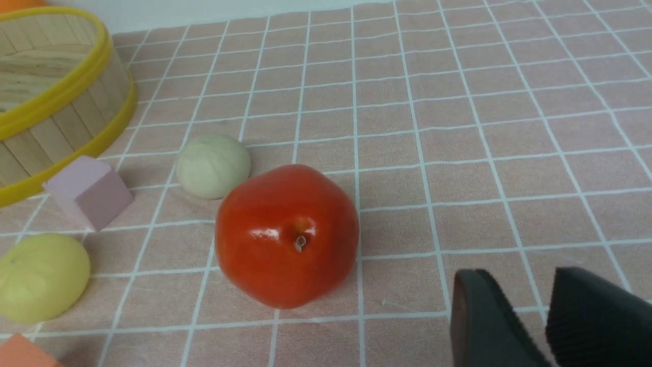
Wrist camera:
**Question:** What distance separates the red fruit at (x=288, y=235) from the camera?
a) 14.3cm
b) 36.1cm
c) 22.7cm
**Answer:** c) 22.7cm

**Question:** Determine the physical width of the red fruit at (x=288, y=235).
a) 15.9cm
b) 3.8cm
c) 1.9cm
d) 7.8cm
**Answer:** d) 7.8cm

